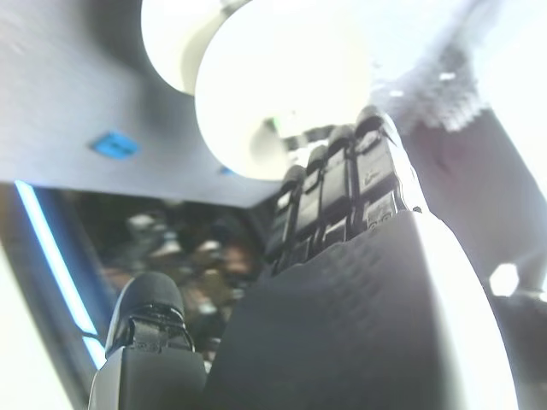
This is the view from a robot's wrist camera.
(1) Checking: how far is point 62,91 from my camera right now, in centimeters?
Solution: In this image, the depth of point 62,91 is roughly 21.1 centimeters.
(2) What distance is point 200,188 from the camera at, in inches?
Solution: From the lens, point 200,188 is about 21.9 inches away.
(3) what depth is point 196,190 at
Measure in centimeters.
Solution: From the lens, point 196,190 is about 55.5 centimeters away.
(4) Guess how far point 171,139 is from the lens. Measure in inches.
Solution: Point 171,139 appears at a camera distance of 13.8 inches.
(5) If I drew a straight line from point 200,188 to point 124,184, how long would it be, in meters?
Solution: The Euclidean distance from point 200,188 to point 124,184 measures 0.174 meters.
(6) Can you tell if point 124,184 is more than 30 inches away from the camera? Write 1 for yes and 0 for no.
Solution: 0
